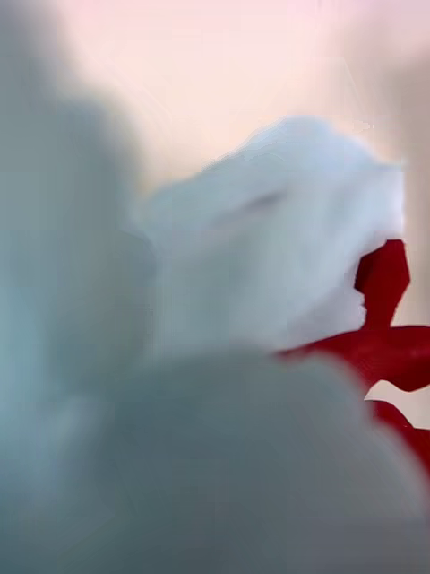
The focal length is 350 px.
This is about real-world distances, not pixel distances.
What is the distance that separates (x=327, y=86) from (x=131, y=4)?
7.4cm

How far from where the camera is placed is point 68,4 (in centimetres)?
12.1

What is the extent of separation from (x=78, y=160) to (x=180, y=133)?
0.038 m

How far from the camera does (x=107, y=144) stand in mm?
126

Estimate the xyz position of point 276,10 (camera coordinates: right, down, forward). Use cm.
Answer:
(2.2, -9.4, 11.8)

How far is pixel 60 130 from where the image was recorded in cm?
12.6

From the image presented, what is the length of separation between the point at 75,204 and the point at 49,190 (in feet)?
0.034

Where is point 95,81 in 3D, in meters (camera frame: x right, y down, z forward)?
(-0.041, -0.074, 0.125)

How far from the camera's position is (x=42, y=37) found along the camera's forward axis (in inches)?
4.81

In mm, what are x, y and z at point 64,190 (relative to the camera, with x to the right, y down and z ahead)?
(-53, -36, 128)

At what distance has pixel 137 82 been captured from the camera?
0.124 m

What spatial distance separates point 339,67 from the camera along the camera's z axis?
122 mm

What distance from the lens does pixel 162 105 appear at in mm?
125

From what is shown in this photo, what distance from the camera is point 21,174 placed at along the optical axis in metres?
0.125

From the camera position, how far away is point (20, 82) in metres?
0.123

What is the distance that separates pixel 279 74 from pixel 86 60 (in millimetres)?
69

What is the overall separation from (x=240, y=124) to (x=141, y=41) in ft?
0.147
